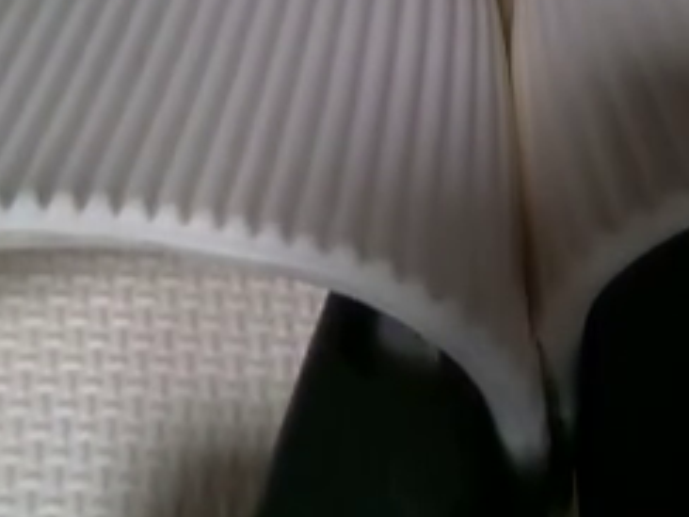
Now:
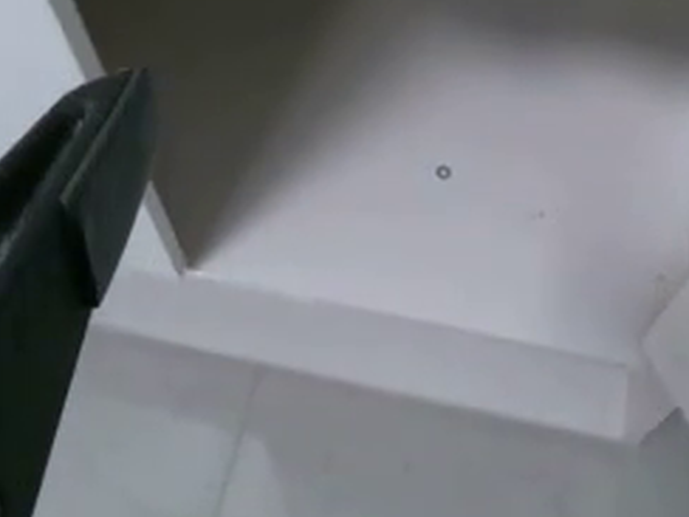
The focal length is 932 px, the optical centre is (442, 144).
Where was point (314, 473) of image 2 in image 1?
out of view
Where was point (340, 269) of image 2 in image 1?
out of view
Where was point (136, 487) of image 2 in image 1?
out of view
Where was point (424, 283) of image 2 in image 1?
out of view
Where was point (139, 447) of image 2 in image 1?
out of view
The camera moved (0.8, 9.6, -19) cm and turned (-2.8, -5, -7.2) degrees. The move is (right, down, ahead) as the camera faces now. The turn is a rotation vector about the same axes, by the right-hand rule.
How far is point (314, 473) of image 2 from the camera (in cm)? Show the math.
In image 1: out of view, so can't triangulate
Depth by eye ≈ 54.3 cm
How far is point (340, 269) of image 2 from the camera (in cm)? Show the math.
In image 1: out of view, so can't triangulate
Depth by eye ≈ 46.7 cm
